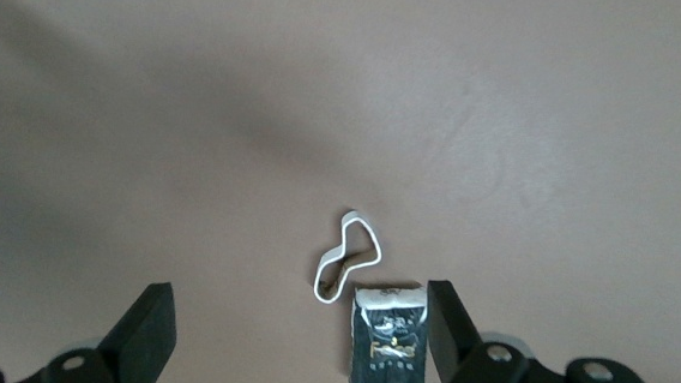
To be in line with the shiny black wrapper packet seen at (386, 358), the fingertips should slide 49 millimetres right.
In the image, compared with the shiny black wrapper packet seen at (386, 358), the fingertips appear higher.
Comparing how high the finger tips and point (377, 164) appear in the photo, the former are lower.
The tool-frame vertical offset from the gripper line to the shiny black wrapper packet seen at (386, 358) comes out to 115 millimetres down.
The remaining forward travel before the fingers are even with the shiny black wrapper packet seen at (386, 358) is 136 millimetres.
